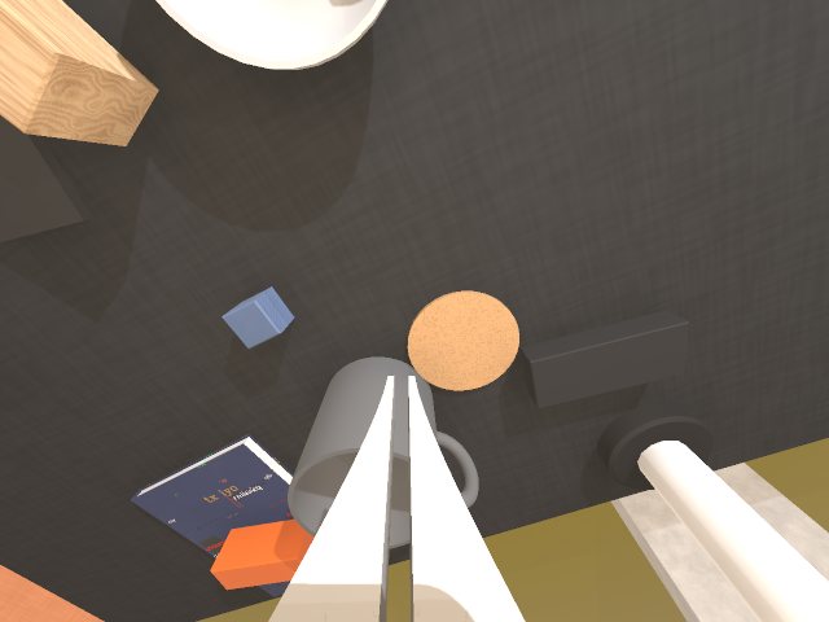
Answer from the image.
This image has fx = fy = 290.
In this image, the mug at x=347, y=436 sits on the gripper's left.
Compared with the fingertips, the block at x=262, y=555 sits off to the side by 0.133 m to the left.
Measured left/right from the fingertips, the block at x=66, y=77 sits 0.140 m to the left.
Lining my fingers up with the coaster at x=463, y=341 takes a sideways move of 0.046 m to the right.
